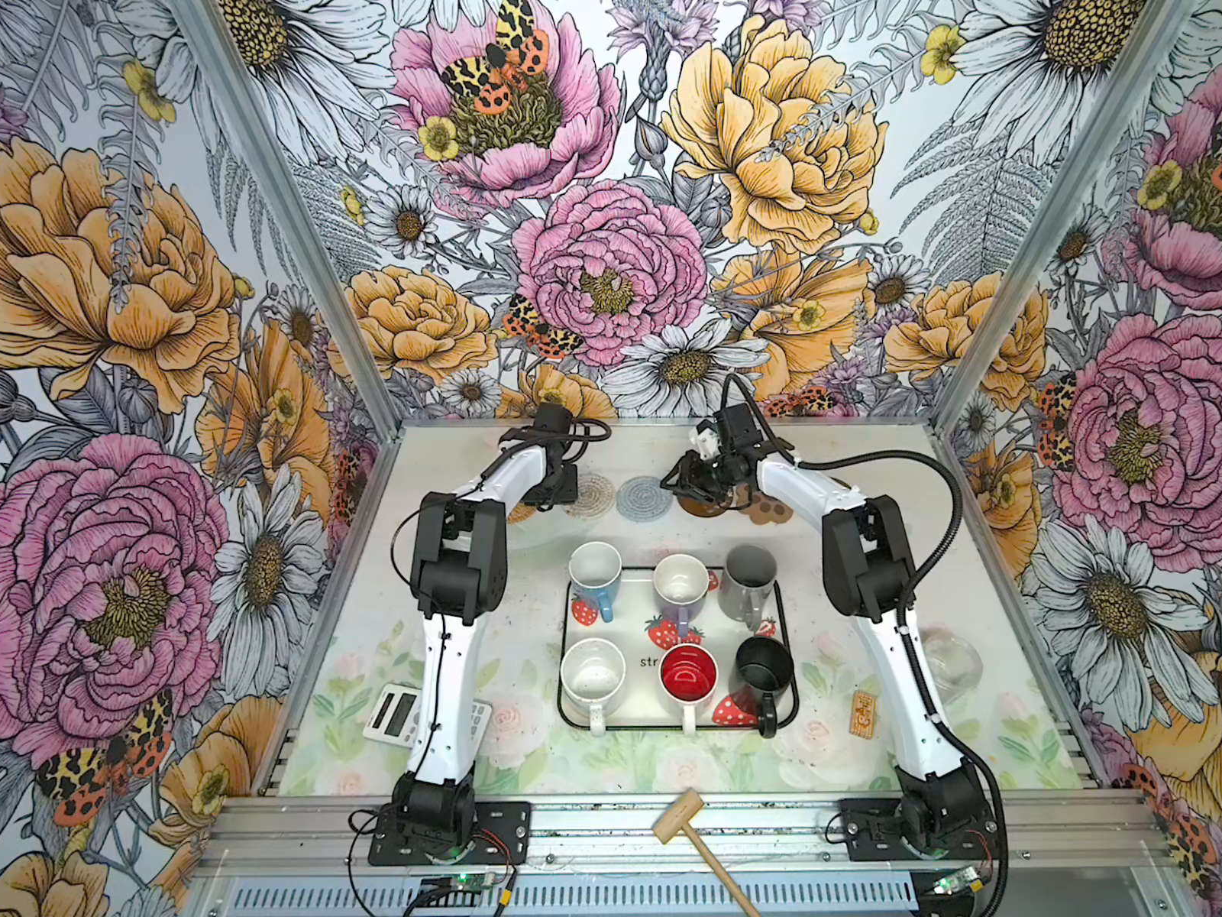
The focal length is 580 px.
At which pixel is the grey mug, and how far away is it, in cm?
(750, 568), 90.8 cm
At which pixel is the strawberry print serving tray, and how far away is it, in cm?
(649, 646), 92.7 cm
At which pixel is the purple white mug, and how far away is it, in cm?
(682, 579), 93.1 cm
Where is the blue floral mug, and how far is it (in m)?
(594, 567), 0.942 m
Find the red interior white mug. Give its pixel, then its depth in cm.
(688, 673), 87.1 cm
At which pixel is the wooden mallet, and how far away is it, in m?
(690, 804), 0.759 m
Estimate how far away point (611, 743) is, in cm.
82.6
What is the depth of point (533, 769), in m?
0.807
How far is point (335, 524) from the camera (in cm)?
107.4
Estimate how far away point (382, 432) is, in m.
1.262
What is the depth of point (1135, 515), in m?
0.798
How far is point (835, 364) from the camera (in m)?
1.184
